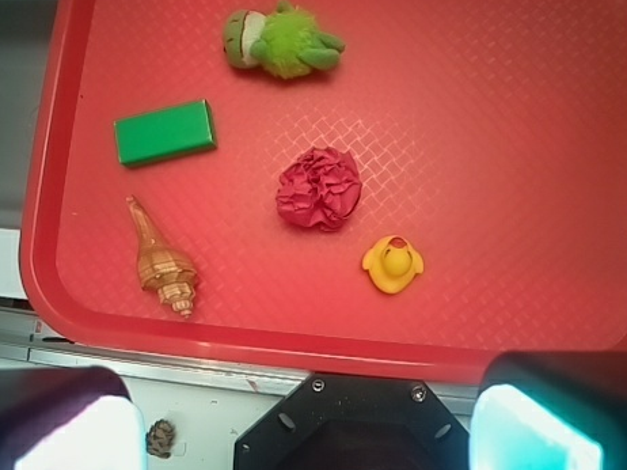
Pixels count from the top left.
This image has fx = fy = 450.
### what is distance of pixel (44, 356) to the camera
A rough figure will do. Reply in plain English.
The z-distance from the camera to pixel (44, 356) is 29 cm.

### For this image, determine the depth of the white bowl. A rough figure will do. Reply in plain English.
This image doesn't seem to have a white bowl in it.

